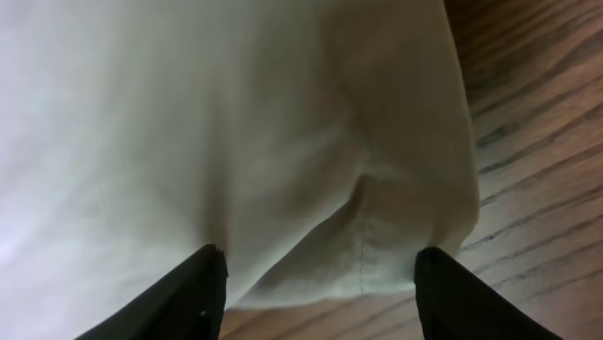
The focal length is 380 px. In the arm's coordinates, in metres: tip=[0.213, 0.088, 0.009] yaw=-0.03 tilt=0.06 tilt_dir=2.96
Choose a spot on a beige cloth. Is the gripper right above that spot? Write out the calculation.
Beige cloth: pixel (207, 92)
Spot straight below the gripper: (322, 225)
Error right in the picture: about -0.031 m
Error up in the picture: about 0.038 m
Picture right, in the arm's axes = (cos(yaw), sin(yaw)) = (cos(-0.03), sin(-0.03)) = (1.000, -0.030)
Picture up, in the arm's axes = (-sin(yaw), cos(yaw)) = (0.030, 1.000)
Move = error right * picture right + error up * picture up = -0.031 * (1.000, -0.030) + 0.038 * (0.030, 1.000) = (-0.030, 0.039) m
Goal = tip + move = (0.213, 0.088) + (-0.030, 0.039) = (0.183, 0.127) m
Distance to move = sqrt((-0.030)^2 + 0.039^2) = 0.049 m
Lined up (within 0.02 m)? 0.049 >= 0.02, so no
